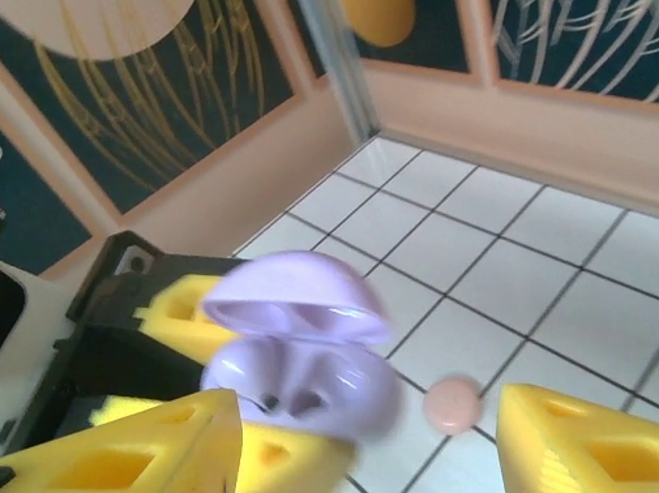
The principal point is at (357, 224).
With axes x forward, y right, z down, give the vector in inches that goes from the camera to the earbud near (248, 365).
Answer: (4.7, -1.0, 1.3)
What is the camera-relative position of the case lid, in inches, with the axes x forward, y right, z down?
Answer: (4.5, -0.4, 0.6)
